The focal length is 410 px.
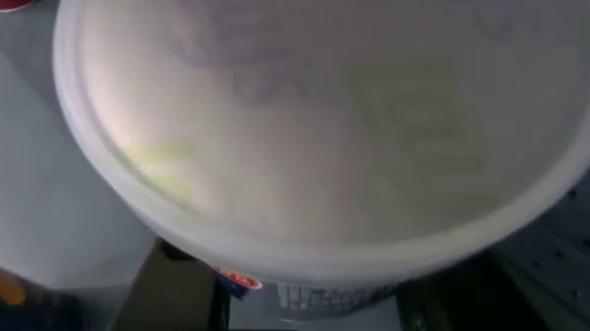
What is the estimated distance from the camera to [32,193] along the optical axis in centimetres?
28.0

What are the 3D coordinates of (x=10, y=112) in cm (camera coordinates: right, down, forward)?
(-22.9, -4.3, 31.6)

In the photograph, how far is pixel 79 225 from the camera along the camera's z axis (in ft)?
0.883

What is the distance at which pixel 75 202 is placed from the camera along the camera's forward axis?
277 millimetres

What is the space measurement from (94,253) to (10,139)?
4.95 inches

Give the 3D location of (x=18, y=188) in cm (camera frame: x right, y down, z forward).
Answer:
(-19.8, 1.7, 28.1)

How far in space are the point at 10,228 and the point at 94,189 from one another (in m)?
0.058

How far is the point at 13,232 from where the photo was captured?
26.5 centimetres

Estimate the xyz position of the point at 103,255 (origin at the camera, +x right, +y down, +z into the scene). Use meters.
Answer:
(-0.124, 0.058, 0.259)

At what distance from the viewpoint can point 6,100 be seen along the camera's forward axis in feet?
1.056

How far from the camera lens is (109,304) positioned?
9.57 inches

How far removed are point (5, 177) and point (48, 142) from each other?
0.124ft

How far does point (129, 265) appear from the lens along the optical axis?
10.06 inches

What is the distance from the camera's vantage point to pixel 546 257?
246 millimetres

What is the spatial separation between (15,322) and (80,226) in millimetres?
107

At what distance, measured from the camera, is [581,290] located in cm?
24.3
